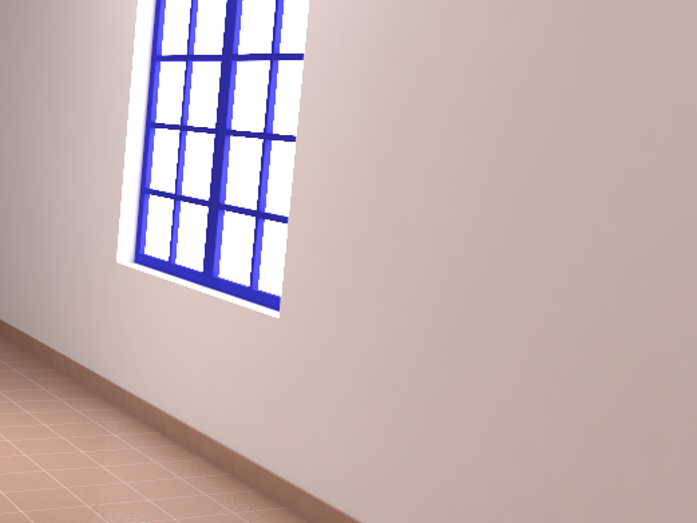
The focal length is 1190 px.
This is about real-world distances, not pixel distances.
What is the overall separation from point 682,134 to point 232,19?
9.42 ft

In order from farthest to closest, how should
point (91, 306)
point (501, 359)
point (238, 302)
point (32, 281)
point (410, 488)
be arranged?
point (32, 281)
point (91, 306)
point (238, 302)
point (410, 488)
point (501, 359)

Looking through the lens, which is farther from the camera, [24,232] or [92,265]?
[24,232]

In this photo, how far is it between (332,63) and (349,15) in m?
0.20

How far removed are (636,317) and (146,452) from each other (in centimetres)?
278

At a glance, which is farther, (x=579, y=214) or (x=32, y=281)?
(x=32, y=281)

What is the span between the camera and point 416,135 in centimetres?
401

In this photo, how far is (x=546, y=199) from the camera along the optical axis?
3451 millimetres

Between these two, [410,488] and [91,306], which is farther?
[91,306]

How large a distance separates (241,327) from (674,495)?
95.7 inches

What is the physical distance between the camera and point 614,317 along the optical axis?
320 cm

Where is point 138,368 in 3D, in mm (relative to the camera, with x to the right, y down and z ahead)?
(-1024, 526, 5924)

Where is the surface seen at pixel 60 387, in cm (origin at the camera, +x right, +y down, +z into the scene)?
(-151, 67, 642)

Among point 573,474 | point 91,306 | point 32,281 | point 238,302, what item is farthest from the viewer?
point 32,281

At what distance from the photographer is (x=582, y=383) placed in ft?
10.8

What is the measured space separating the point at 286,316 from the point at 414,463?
99 centimetres

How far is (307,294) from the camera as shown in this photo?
459cm

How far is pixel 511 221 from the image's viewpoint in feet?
11.7

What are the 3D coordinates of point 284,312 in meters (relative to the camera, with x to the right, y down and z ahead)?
(-0.25, 0.20, 4.74)

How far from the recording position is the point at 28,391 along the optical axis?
626 cm

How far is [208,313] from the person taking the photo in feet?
17.4

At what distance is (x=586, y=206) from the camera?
130 inches

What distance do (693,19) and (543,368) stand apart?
1.08 m
